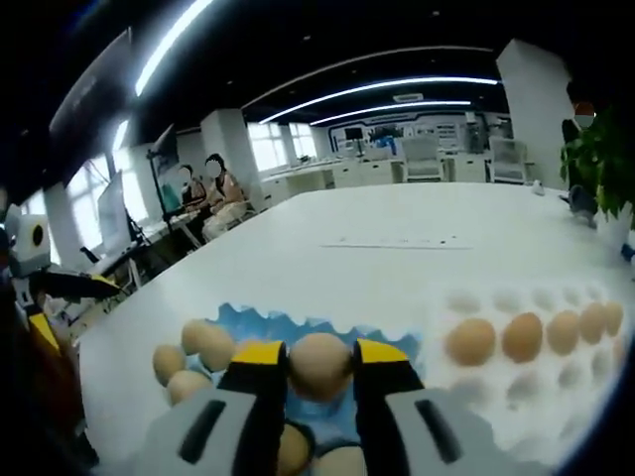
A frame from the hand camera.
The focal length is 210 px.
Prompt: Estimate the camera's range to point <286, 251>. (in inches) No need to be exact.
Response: 17 in

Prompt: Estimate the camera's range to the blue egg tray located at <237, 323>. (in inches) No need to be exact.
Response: 9 in

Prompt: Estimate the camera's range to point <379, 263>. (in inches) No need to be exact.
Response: 13 in

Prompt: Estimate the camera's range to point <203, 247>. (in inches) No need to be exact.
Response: 24 in

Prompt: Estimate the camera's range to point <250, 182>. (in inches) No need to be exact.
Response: 164 in

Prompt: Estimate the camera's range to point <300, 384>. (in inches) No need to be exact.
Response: 4 in

